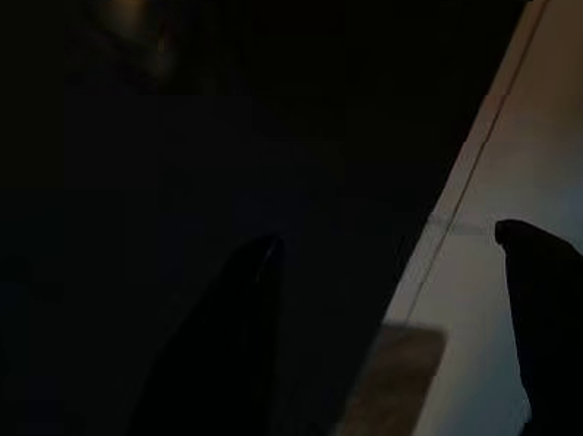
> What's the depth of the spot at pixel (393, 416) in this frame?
About 84.1 centimetres.
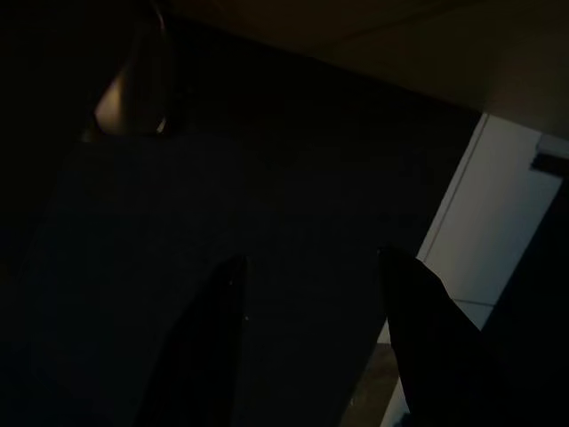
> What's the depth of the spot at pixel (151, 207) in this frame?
About 62.2 centimetres.
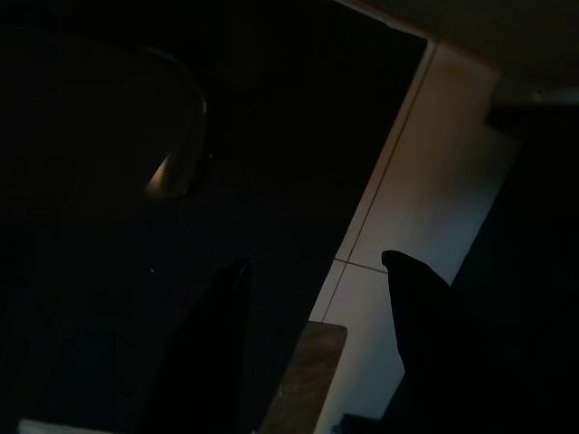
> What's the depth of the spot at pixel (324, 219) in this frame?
About 68.9 centimetres.
